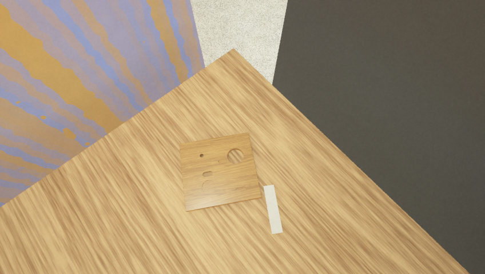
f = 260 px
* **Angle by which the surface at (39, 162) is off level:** 90°
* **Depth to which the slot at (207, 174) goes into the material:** 0.7 cm
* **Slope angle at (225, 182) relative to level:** 0°
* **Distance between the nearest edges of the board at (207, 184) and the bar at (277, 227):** 1.0 cm
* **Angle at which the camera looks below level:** 69°
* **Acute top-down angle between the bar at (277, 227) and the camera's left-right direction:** 81°
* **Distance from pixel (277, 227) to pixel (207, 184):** 19.6 cm
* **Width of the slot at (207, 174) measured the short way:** 1.2 cm
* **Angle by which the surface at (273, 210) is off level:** 0°
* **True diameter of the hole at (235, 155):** 4.1 cm
